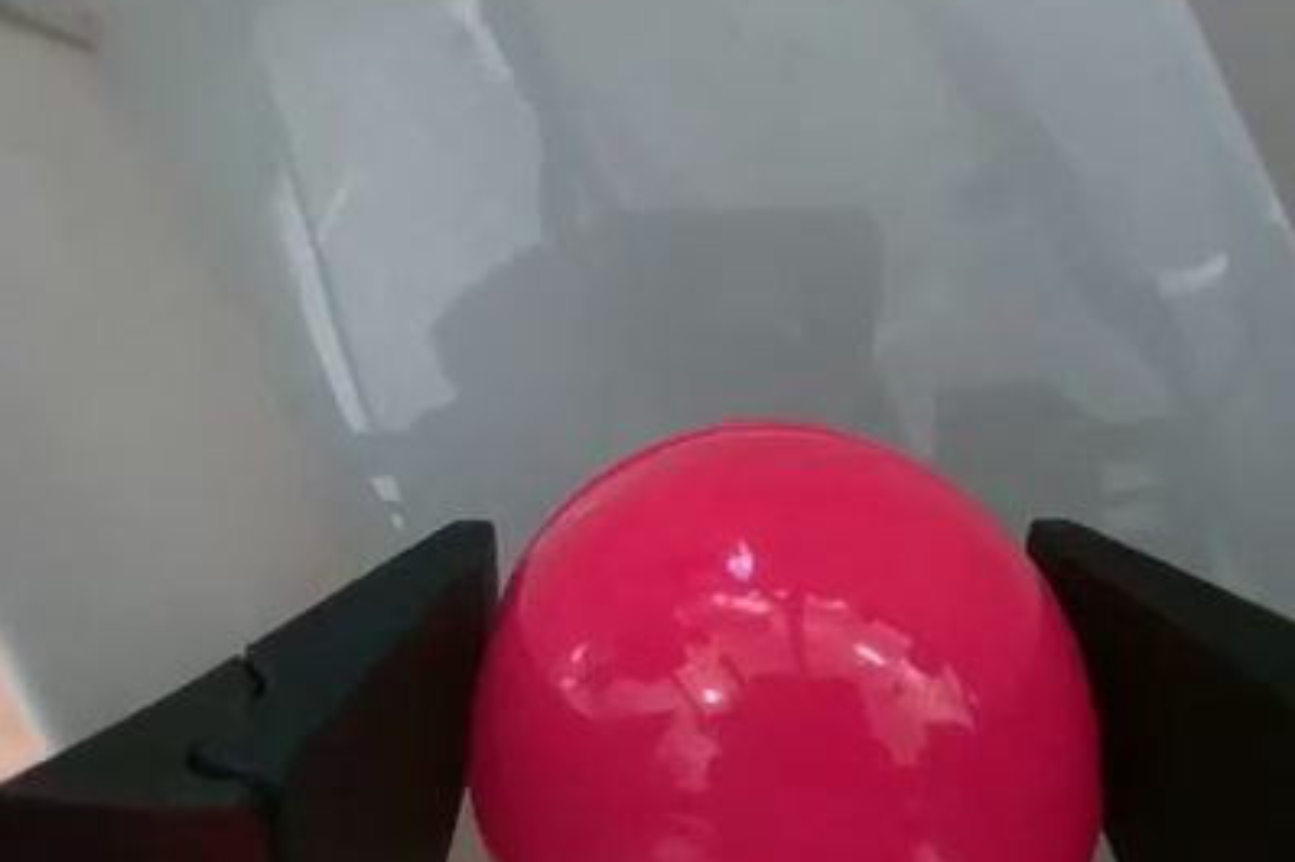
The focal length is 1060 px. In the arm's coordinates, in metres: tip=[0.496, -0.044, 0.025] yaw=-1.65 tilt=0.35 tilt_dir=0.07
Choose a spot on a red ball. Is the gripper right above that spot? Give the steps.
Red ball: at (782, 779)
Going straight down, the gripper lands at: (776, 577)
Error right in the picture ≈ -0.001 m
Error up in the picture ≈ -0.010 m
Picture right, in the arm's axes = (cos(yaw), sin(yaw)) = (cos(-1.65), sin(-1.65)) = (-0.079, -0.997)
Picture up, in the arm's axes = (-sin(yaw), cos(yaw)) = (0.997, -0.079)
Move = error right * picture right + error up * picture up = -0.001 * (-0.079, -0.997) + (-0.010) * (0.997, -0.079) = (-0.010, 0.002) m
Goal = tip + move = (0.496, -0.044) + (-0.010, 0.002) = (0.486, -0.042) m
Length of the move = sqrt((-0.010)^2 + 0.002^2) = 0.010 m
Lined up (within 0.02 m)? 0.010 < 0.02, so yes
